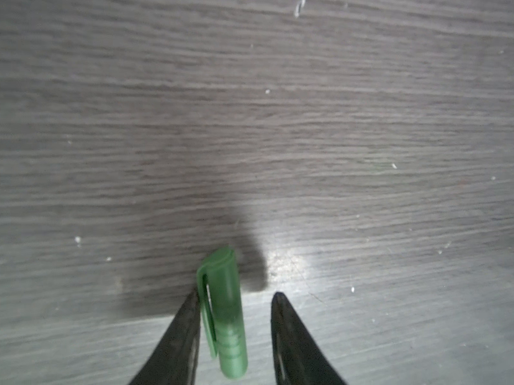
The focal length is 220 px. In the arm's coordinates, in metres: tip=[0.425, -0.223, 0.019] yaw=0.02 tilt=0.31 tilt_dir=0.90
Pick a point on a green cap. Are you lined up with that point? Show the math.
Green cap: pixel (217, 273)
Spot straight below the gripper: (233, 308)
Offset right in the picture ≈ -0.008 m
Offset up in the picture ≈ 0.020 m
Picture right, in the arm's axes = (cos(yaw), sin(yaw)) = (cos(0.02), sin(0.02)) = (1.000, 0.020)
Picture up, in the arm's axes = (-sin(yaw), cos(yaw)) = (-0.020, 1.000)
Move = offset right × picture right + offset up × picture up = -0.008 × (1.000, 0.020) + 0.020 × (-0.020, 1.000) = (-0.008, 0.020) m
New position = tip + move = (0.425, -0.223) + (-0.008, 0.020) = (0.417, -0.203) m
Distance to move = √((-0.008)² + 0.020²) = 0.022 m
Lined up (within 0.02 m)? 0.022 ≥ 0.02, so no
